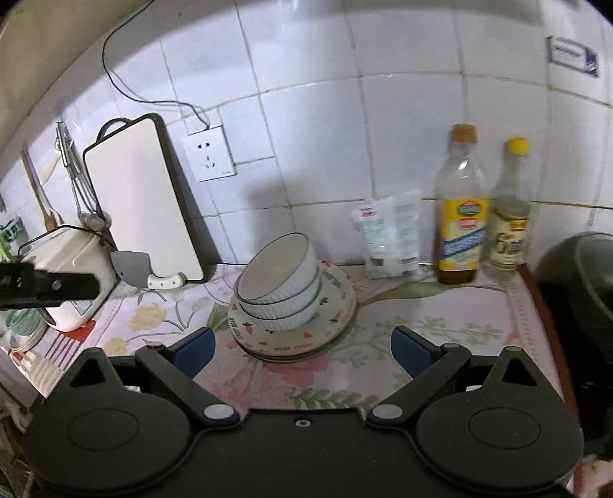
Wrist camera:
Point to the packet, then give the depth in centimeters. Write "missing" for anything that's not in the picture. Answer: (389, 238), 43.7 centimeters
